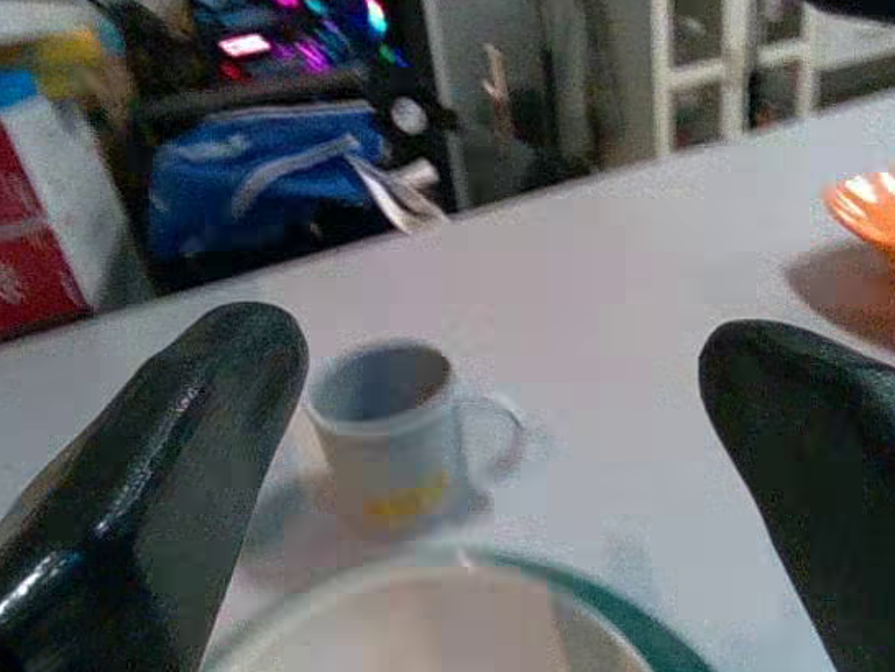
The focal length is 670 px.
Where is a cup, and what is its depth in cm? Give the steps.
Location: (403, 474)
Edge pixels: (385, 342), (447, 515)
Size in the image = √((447 − 385)² + (515 − 342)²) = 184 px
Actual size ≈ 10.0 cm
Distance = focal length × actual size ÷ size in the image = 670 × 10.0 ÷ 184 = 36.4 cm
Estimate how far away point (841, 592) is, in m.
0.074
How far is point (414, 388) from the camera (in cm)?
37.4
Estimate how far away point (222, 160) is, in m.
0.761
